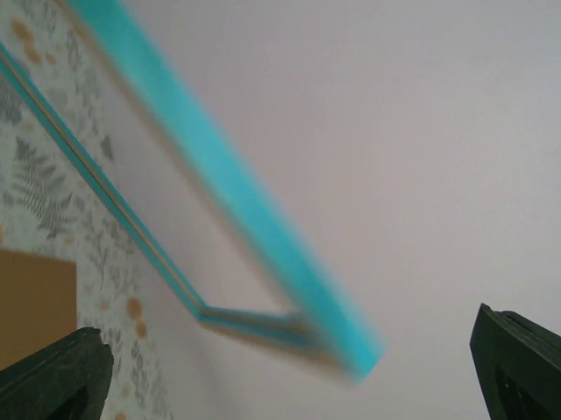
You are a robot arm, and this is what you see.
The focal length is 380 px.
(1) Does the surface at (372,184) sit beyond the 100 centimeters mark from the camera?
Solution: no
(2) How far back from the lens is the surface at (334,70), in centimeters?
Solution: Approximately 59.3 centimeters.
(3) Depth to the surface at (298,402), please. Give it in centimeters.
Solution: That's 58.2 centimeters.
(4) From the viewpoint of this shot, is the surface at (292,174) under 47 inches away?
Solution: yes
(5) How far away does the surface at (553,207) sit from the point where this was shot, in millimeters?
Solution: It's about 487 millimeters away.
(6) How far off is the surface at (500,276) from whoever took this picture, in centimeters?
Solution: 50.4 centimeters.
